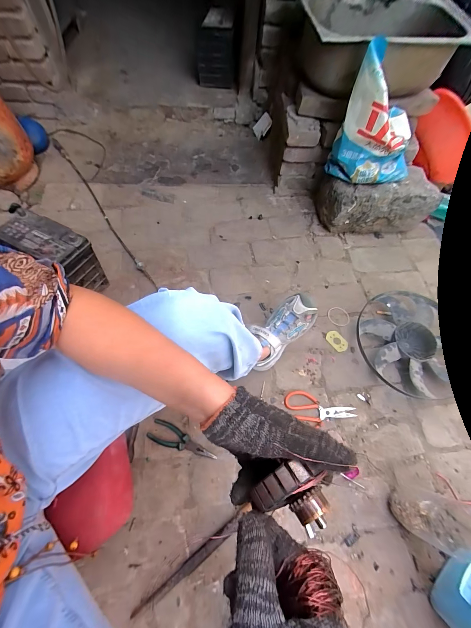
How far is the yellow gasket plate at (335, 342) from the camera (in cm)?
83.8
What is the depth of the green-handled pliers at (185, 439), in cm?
69.3
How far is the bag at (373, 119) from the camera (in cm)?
79.8
